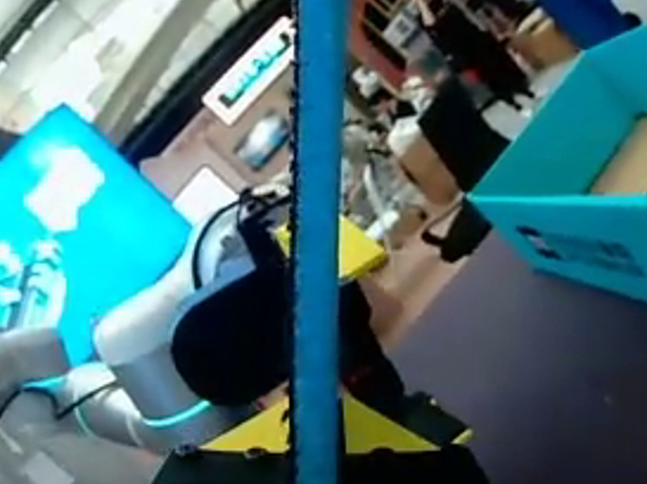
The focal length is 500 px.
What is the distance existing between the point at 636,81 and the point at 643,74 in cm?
2.6

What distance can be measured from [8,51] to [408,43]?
4.792 metres

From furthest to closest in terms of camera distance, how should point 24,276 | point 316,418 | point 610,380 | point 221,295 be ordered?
1. point 24,276
2. point 610,380
3. point 221,295
4. point 316,418

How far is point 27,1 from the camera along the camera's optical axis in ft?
15.211

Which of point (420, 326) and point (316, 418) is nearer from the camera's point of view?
point (316, 418)

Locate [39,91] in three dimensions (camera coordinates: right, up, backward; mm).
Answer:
(-3670, 1896, -5483)

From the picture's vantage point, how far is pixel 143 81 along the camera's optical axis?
20.512 ft

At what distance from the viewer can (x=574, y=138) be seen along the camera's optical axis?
0.631 meters

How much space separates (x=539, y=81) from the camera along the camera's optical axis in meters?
4.225

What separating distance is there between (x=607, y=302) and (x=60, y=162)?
1.471 meters

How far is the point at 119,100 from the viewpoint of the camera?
20.094 ft

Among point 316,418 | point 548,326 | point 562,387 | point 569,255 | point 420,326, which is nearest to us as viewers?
point 316,418

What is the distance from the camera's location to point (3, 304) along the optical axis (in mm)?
1277

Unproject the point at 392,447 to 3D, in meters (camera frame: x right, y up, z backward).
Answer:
(0.013, -0.039, -0.090)

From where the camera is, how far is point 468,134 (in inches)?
71.56

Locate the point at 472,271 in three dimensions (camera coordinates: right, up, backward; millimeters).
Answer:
(251, -51, -817)

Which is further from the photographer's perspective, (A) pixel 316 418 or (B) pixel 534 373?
(B) pixel 534 373

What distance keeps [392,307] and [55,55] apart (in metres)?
5.146

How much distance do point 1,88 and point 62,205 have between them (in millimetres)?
5142

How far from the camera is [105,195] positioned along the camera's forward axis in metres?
1.412

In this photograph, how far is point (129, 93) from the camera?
619.7cm

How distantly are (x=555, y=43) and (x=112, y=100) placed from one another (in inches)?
210.28

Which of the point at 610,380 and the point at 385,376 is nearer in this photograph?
the point at 385,376
